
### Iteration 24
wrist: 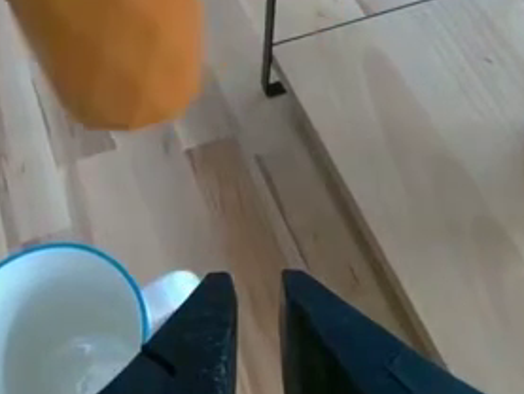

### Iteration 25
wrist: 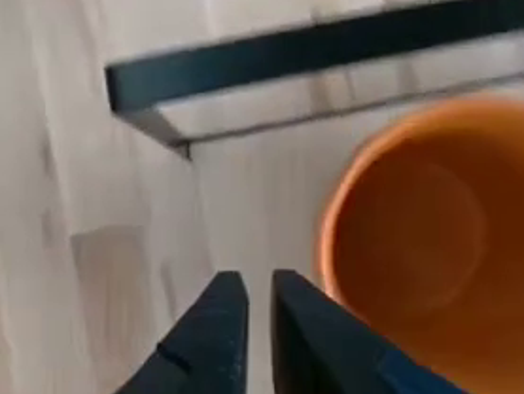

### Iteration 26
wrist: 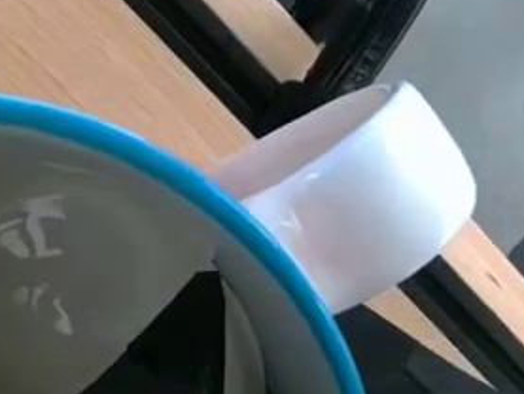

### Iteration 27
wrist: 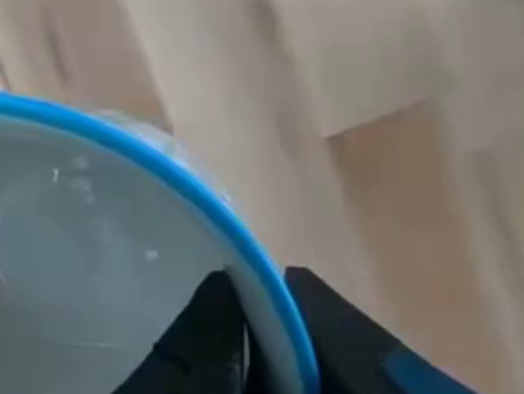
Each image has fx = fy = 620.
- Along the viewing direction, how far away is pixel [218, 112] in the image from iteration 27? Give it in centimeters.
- ~19.1 centimeters
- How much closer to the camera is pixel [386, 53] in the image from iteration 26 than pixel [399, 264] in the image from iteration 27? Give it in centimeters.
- 3.1 centimeters
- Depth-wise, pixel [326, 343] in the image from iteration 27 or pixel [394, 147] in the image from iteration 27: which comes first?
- pixel [326, 343] in the image from iteration 27
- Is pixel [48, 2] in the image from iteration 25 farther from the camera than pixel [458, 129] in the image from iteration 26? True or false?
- false
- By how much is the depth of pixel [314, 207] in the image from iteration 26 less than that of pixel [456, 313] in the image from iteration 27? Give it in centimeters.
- 13.0 centimeters
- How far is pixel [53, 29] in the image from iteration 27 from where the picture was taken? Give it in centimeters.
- ~18.0 centimeters
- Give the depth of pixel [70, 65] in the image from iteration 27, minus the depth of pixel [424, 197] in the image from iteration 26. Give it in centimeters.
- 10.0 centimeters
